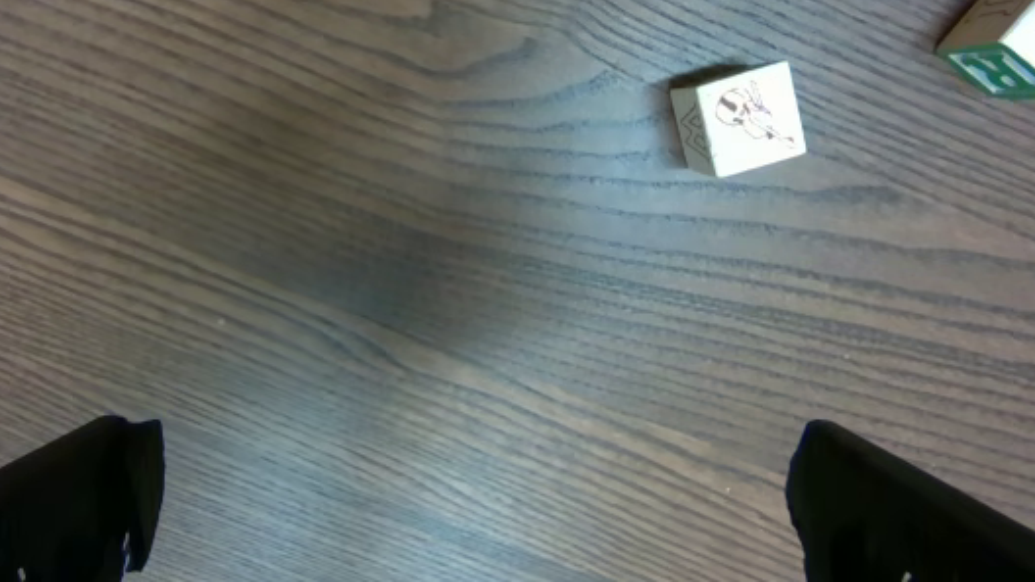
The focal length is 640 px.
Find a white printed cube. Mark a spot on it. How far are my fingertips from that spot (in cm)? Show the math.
Where the fingertips would meet: at (444, 456), depth ≈ 9.5 cm
White printed cube: at (738, 118), depth ≈ 20.3 cm
Ahead = object depth − fingertip depth = 20.3 − 9.5 = 10.8 cm
Right of the fingertips ≈ 9.3 cm
Down from the fingertips ≈ -7.0 cm
Total distance = √(ahead² + right² + down²) = √(10.8² + 9.3² + (-7.0)²) = 15.9 cm
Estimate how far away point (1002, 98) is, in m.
0.229
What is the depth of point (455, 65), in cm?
23.2
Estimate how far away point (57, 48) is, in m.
0.234
